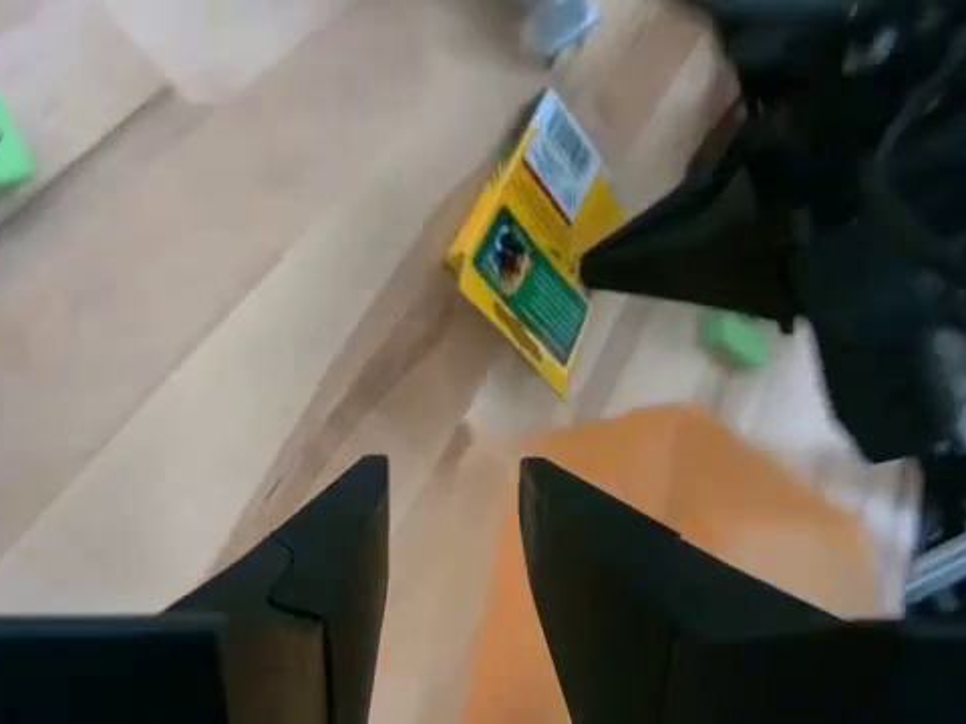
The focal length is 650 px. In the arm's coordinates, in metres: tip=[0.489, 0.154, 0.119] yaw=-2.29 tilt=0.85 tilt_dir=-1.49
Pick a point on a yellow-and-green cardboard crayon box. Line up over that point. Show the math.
Yellow-and-green cardboard crayon box: at (548, 210)
Going straight down, the gripper lands at: (220, 496)
Error right in the image ≈ 0.128 m
Error up in the image ≈ 0.118 m
Image right, in the arm's axes = (cos(yaw), sin(yaw)) = (cos(-2.29), sin(-2.29)) = (-0.659, -0.752)
Image up, in the arm's axes = (-sin(yaw), cos(yaw)) = (0.752, -0.659)
Move = error right × image right + error up × image up = 0.128 × (-0.659, -0.752) + 0.118 × (0.752, -0.659) = (0.004, -0.174) m
New position = tip + move = (0.489, 0.154) + (0.004, -0.174) = (0.493, -0.020) m
Length of the move = √(0.004² + (-0.174)²) = 0.174 m
Lined up before moving (within 0.02 m)? 0.174 ≥ 0.02, so no
